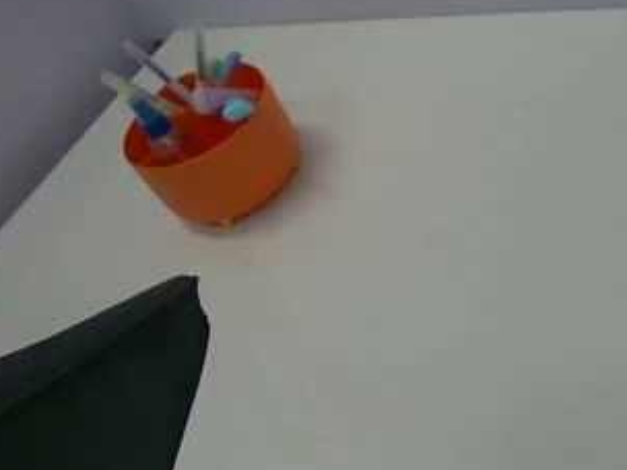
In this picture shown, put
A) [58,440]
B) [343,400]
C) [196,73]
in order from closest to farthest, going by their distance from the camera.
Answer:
1. [58,440]
2. [343,400]
3. [196,73]

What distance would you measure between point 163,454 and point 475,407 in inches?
17.52

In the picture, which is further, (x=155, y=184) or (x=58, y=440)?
(x=155, y=184)

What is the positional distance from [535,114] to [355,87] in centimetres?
22.1

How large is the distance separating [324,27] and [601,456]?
0.644m

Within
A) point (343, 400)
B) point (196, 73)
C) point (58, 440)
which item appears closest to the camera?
point (58, 440)

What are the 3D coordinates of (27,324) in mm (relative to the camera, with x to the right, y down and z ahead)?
(-267, 84, 837)

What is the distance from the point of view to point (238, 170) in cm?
74.7

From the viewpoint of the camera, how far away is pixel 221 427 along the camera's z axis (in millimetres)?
645

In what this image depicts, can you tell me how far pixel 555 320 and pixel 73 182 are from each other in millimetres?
613

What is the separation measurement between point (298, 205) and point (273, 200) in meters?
0.031

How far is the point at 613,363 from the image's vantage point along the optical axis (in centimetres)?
52.5

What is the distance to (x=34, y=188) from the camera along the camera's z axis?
105.7 cm

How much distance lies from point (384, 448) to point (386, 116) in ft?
1.186

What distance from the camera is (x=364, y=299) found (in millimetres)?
664

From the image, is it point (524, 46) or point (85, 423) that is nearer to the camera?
point (85, 423)

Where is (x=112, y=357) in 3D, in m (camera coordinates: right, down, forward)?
(-0.027, 0.017, 0.119)

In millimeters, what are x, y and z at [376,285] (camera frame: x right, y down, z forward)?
(53, 41, 668)

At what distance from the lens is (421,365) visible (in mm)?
596

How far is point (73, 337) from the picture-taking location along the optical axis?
0.120m

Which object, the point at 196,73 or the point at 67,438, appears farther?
the point at 196,73

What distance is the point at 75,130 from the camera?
109.8 cm

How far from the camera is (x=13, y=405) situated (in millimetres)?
96
